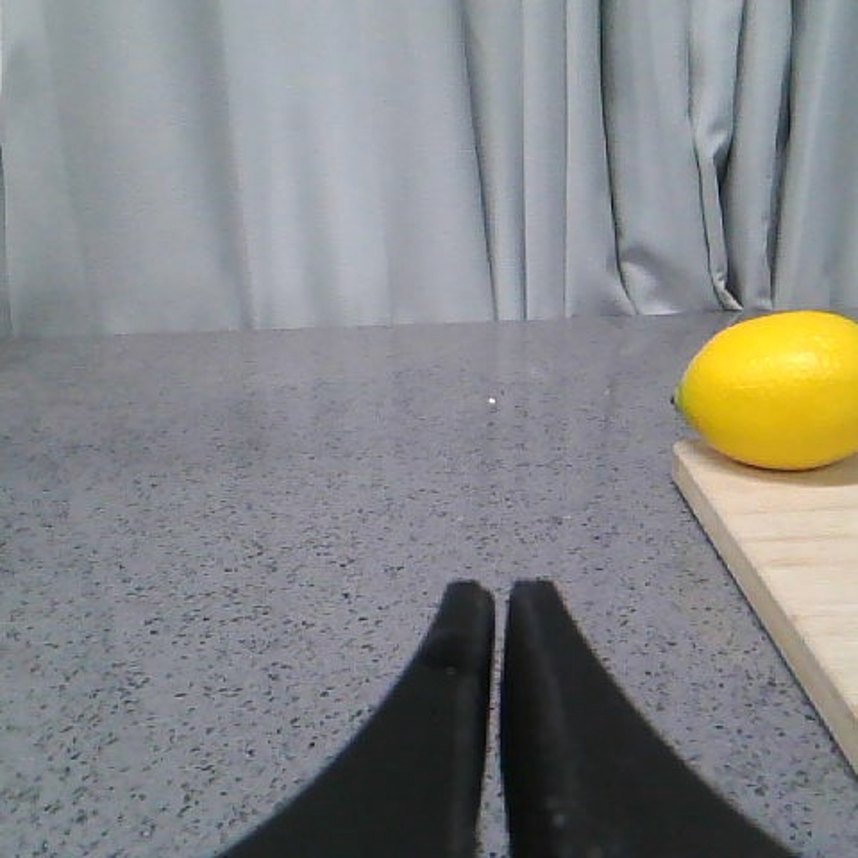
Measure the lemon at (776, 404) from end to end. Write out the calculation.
Real size: about 7.3 cm
Edges: (726, 455), (857, 325)
Size in pixels = sqrt((857 - 726)^2 + (455 - 325)^2) = 185 px
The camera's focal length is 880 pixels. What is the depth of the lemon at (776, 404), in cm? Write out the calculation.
Distance = focal length * real size / size in pixels = 880 * 7.3 / 185 = 34.7 cm
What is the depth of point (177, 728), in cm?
26.0
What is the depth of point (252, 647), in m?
0.296
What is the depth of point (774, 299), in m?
0.742
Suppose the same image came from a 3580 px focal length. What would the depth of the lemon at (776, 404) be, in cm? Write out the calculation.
Distance = focal length * real size / size in pixels = 3580 * 7.3 / 185 = 141.3 cm
